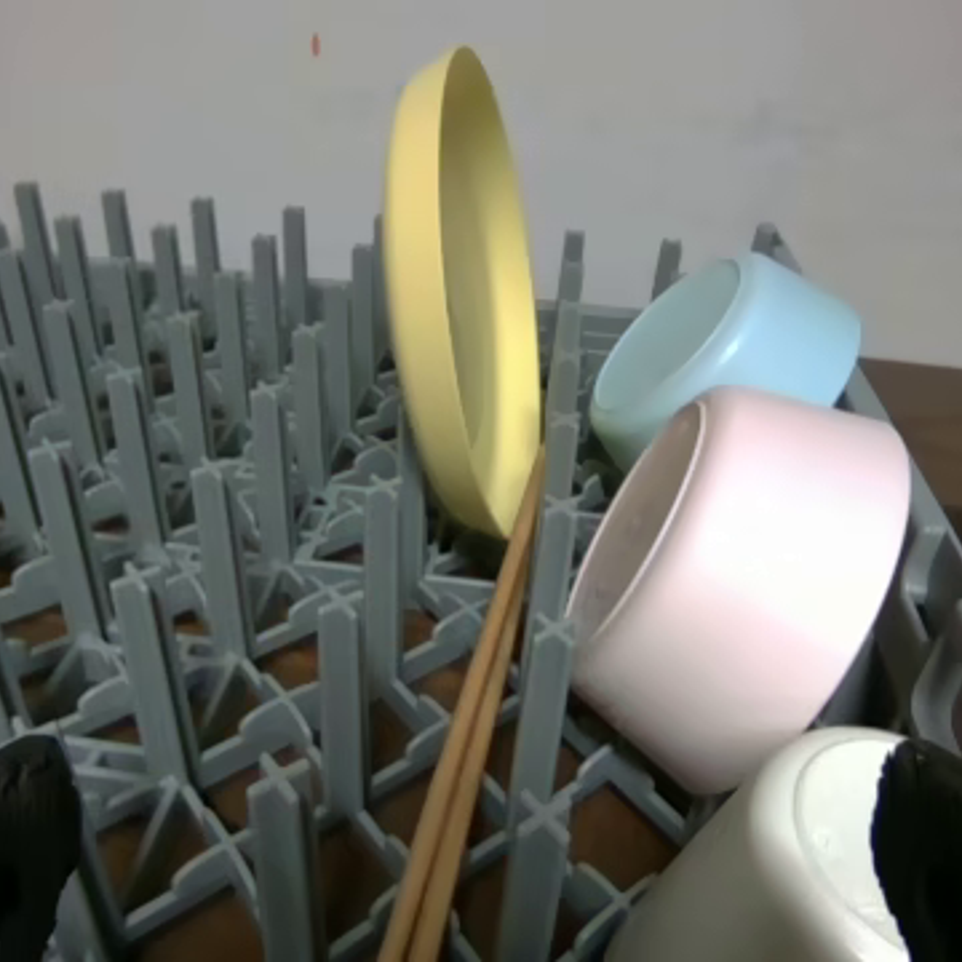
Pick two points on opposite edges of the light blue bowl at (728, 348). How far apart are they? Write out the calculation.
Physical size ~ 10.6 cm
Edge pixels: (593, 389), (851, 309)
Apparent size = sqrt((851 - 593)**2 + (389 - 309)**2) = 270 px
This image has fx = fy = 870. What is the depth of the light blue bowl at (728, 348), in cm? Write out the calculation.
Depth = focal length * physical size / apparent size = 870 * 10.6 / 270 = 34.2 cm
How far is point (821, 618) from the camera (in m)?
0.20
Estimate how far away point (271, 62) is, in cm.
54.4
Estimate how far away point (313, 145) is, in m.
0.57
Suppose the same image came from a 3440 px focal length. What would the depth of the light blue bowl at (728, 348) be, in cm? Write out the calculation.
Depth = focal length * physical size / apparent size = 3440 * 10.6 / 270 = 135.1 cm
